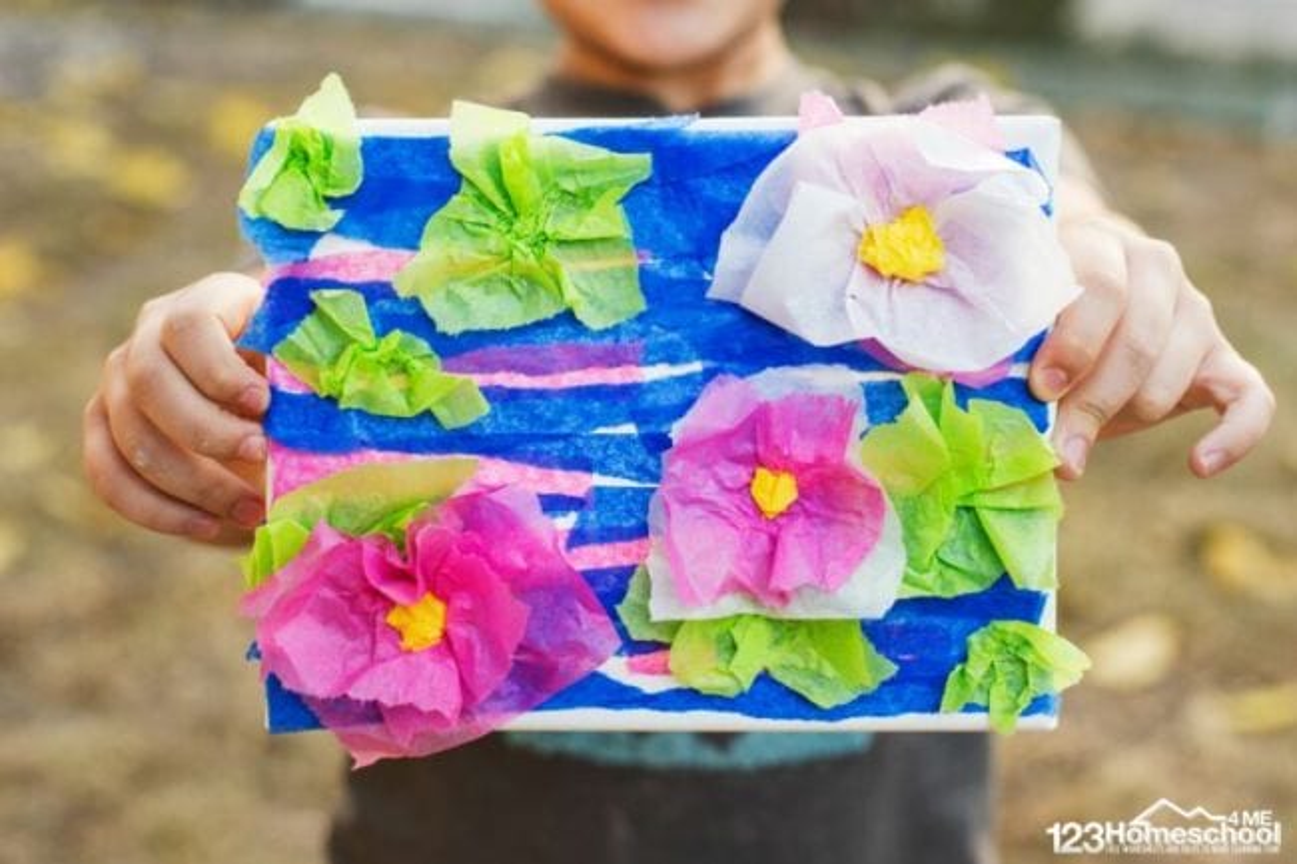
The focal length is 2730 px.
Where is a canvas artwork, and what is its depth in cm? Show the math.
Pixel: (653, 424)
Edges: (270, 424), (1048, 424)
Apparent size = 1048 - 270 = 778 px
Real size ≈ 25.1 cm
Depth = focal length * real size / apparent size = 2730 * 25.1 / 778 = 88.1 cm
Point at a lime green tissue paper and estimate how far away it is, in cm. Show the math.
Pixel: (527, 230)
Edges: (396, 278), (649, 172)
Apparent size = sqrt((649 - 396)^2 + (278 - 172)^2) = 274 px
Real size ≈ 8.8 cm
Depth = focal length * real size / apparent size = 2730 * 8.8 / 274 = 87.7 cm
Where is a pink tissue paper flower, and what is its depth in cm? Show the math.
Pixel: (900, 238)
Edges: (737, 218), (1068, 262)
Apparent size = sqrt((1068 - 737)^2 + (262 - 218)^2) = 334 px
Real size ≈ 10.6 cm
Depth = focal length * real size / apparent size = 2730 * 10.6 / 334 = 86.6 cm
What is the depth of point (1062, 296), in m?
0.868
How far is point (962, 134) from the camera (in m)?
0.869
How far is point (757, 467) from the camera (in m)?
0.882
